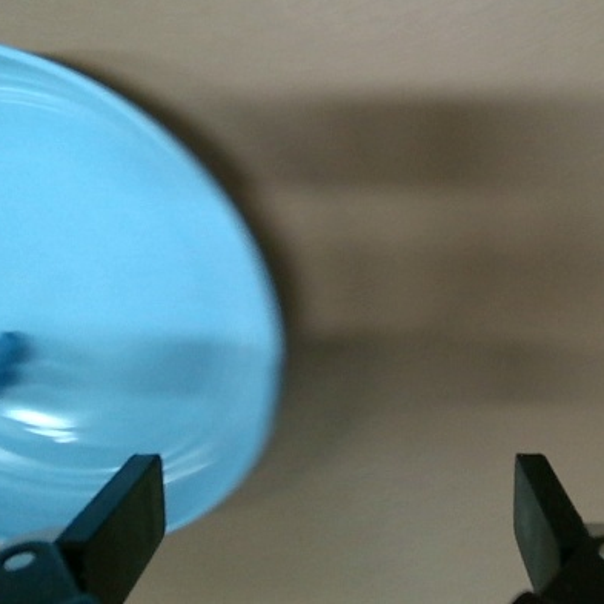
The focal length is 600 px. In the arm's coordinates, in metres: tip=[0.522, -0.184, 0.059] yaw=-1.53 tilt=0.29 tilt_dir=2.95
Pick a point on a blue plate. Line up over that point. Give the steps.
Blue plate: pixel (82, 318)
Going straight down, the gripper lands at: (362, 344)
Offset right in the picture ~ -0.103 m
Offset up in the picture ~ 0.013 m
Picture right, in the arm's axes = (cos(yaw), sin(yaw)) = (cos(-1.53), sin(-1.53)) = (0.041, -0.999)
Picture up, in the arm's axes = (-sin(yaw), cos(yaw)) = (0.999, 0.041)
Move = offset right * picture right + offset up * picture up = -0.103 * (0.041, -0.999) + 0.013 * (0.999, 0.041) = (0.009, 0.103) m
New position = tip + move = (0.522, -0.184) + (0.009, 0.103) = (0.531, -0.081) m
Distance to move = sqrt(0.009**2 + 0.103**2) = 0.103 m
Lined up before the move (within 0.02 m)? 0.103 >= 0.02, so no
